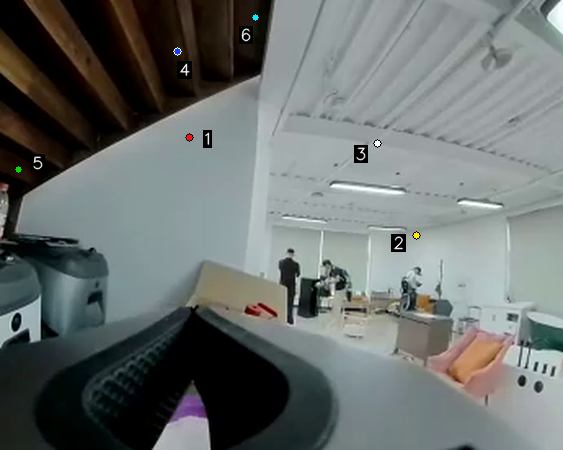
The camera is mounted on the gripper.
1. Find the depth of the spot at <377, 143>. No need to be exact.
~2.6 m.
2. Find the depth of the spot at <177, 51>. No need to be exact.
~1.0 m.
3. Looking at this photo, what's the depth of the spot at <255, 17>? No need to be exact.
~1.2 m.
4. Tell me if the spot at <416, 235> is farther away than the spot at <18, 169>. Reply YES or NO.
YES.
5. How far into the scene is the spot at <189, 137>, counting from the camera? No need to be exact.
~1.5 m.
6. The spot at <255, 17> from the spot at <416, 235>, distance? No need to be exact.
~5.9 m.
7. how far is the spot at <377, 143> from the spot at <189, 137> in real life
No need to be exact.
~1.9 m.
